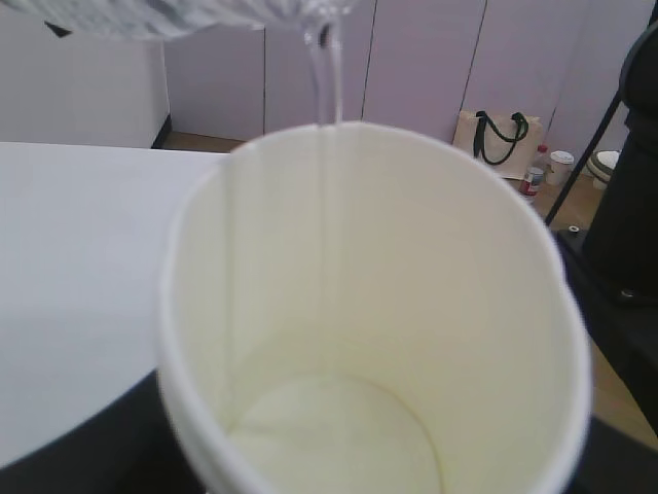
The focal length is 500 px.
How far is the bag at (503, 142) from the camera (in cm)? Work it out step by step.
Physical size ≈ 36.9 cm
Endpoints: (455, 132), (535, 150)
Size in pixels = sqrt((535 - 455)^2 + (150 - 132)^2) = 82 px
Distance from the camera = focal length * physical size / size in pixels = 500 * 36.9 / 82 = 225.0 cm
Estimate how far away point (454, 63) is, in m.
1.99
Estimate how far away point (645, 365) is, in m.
0.26
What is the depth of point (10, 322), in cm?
28.9
